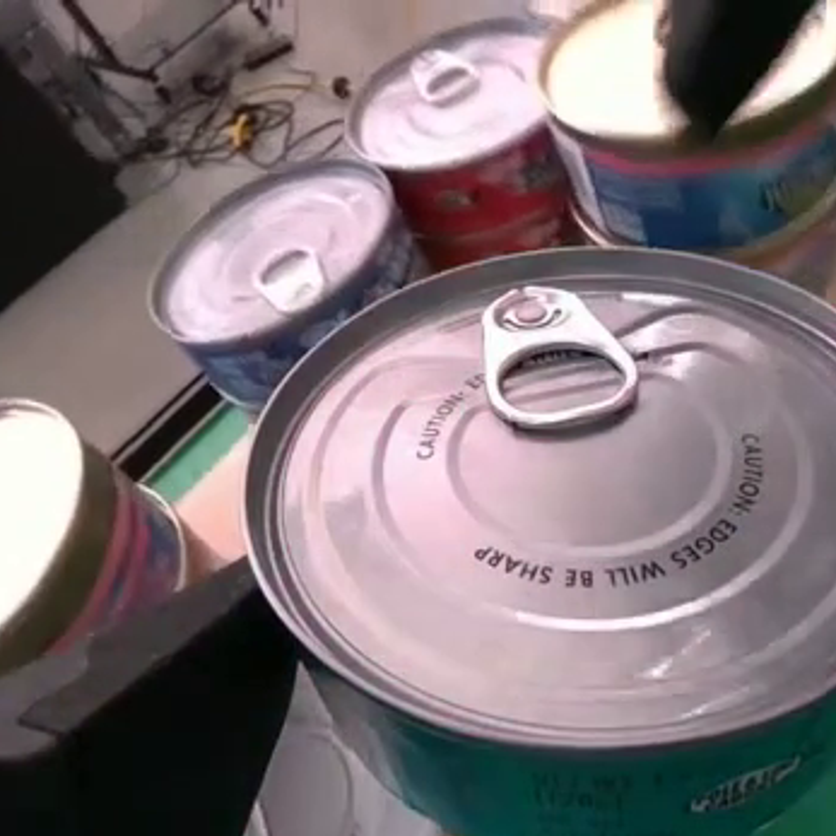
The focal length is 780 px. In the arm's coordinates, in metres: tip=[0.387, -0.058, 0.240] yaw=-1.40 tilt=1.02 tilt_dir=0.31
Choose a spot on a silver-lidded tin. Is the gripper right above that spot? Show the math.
Silver-lidded tin: at (593, 483)
Spot straight below the gripper: (596, 576)
Error right in the picture ≈ 0.005 m
Error up in the picture ≈ -0.002 m
Picture right, in the arm's axes = (cos(yaw), sin(yaw)) = (cos(-1.40), sin(-1.40)) = (0.170, -0.985)
Picture up, in the arm's axes = (-sin(yaw), cos(yaw)) = (0.985, 0.170)
Move = error right × picture right + error up × picture up = 0.005 × (0.170, -0.985) + (-0.002) × (0.985, 0.170) = (-0.001, -0.005) m
Target = tip + move = (0.387, -0.058) + (-0.001, -0.005) = (0.386, -0.063) m
Length of the move = √((-0.001)² + (-0.005)²) = 0.005 m
Lined up (within 0.02 m)? 0.005 < 0.02, so yes
